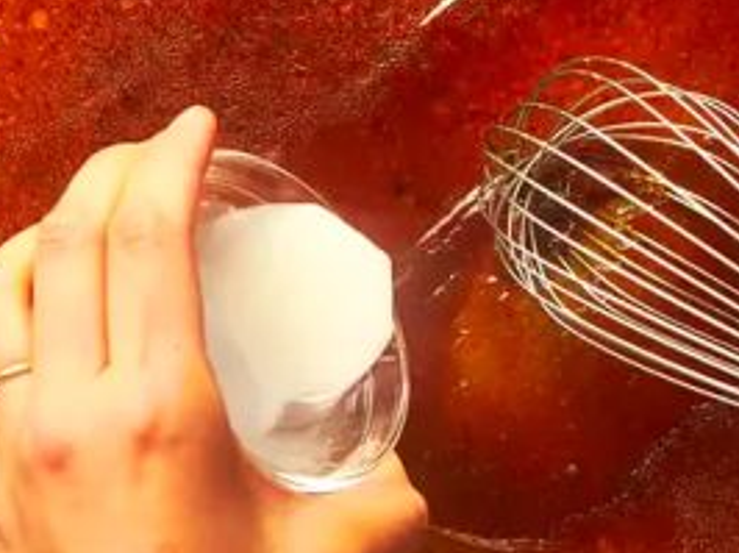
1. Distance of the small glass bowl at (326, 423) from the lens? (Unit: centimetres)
51.7 cm
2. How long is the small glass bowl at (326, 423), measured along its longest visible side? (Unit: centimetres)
8.7 cm
